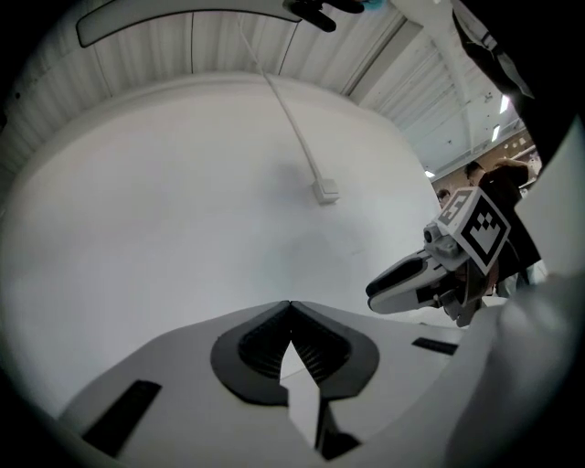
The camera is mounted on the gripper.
| measured depth of the small box at (326, 193) (centimetres) | 48.0 |
| straight-line distance the spot at pixel (203, 212) to the small box at (326, 193) (centimetres) | 41.2 |
| farther item, the spot at pixel (396, 235) vs the spot at pixel (291, 267) | spot at pixel (396, 235) |
| depth to the spot at pixel (203, 212) (centimetres) | 36.4 |
